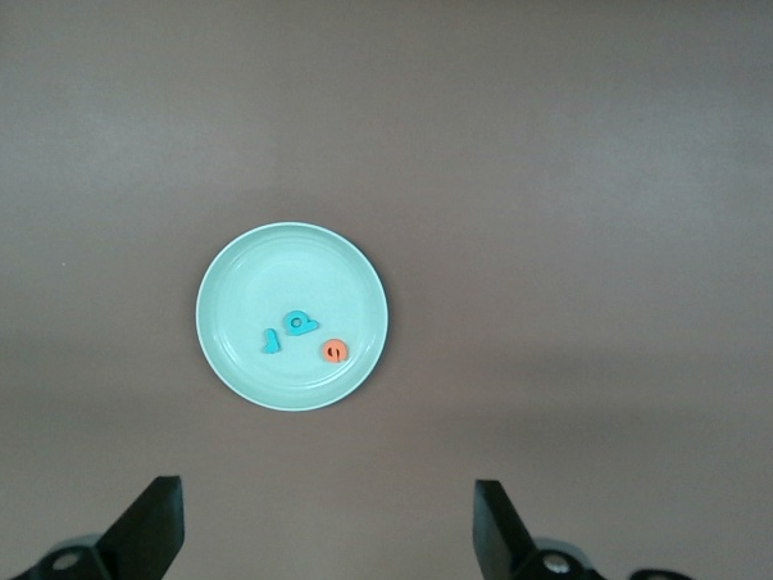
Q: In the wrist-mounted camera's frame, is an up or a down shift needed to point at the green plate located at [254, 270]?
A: up
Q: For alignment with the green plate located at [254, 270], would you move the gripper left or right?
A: left
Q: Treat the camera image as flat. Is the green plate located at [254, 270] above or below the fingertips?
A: above
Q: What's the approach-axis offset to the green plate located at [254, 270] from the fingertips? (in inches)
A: 14.5
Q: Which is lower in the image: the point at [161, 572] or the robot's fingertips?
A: the point at [161, 572]
